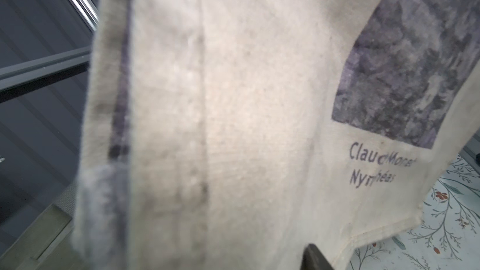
How much should the hand move in the plane normal to the approach direction to point right at the canvas bag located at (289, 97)? Answer in cm. Right 1.2 cm / up 7.0 cm
How far in the gripper's pointing direction does the canvas bag lie beyond the fingertips? Answer in cm. 0.7 cm
